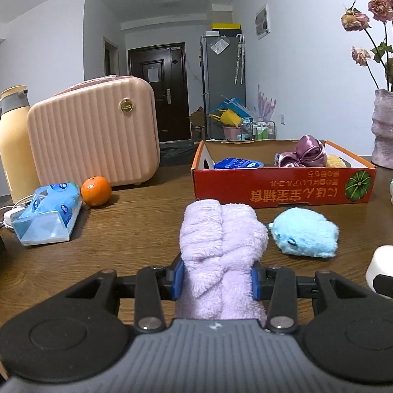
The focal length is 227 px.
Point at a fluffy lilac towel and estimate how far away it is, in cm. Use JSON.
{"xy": [222, 242], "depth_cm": 13.4}
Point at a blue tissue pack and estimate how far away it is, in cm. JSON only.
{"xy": [47, 209], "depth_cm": 27.3}
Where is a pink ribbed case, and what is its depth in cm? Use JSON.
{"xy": [97, 132], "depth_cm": 40.0}
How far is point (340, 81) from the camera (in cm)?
96.6
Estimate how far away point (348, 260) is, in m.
0.237
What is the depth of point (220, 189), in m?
0.347
